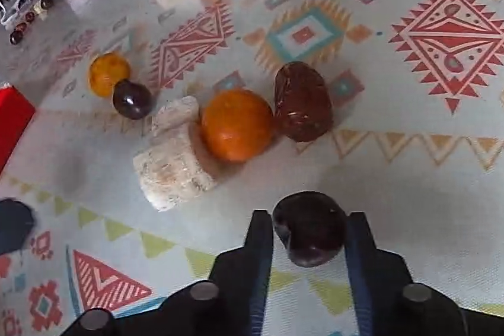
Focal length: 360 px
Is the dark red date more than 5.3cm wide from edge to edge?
no

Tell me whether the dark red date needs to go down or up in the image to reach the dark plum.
down

